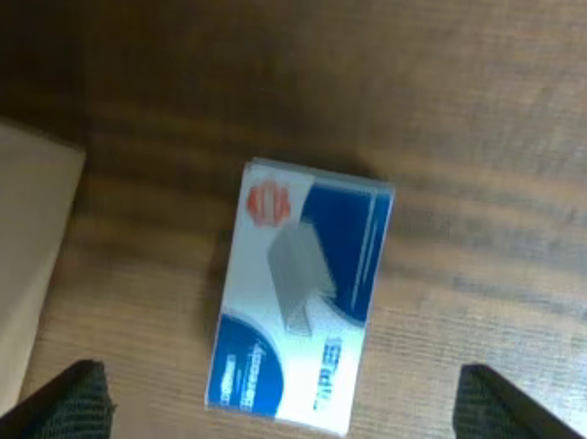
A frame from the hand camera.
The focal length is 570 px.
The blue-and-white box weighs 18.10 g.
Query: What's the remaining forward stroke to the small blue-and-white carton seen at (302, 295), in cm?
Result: 2.5
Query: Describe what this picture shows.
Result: A small printed box in blue and white lies on a brown wood-grain surface, with a pale object at the left edge and dark gripper tips at the bottom corners.
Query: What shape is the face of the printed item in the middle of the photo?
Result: It is a rectangle, longer than it is wide.
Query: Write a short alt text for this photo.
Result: Blue-and-white box on a brown wood-look surface, seen from above.
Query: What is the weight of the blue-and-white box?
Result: 18.10 g
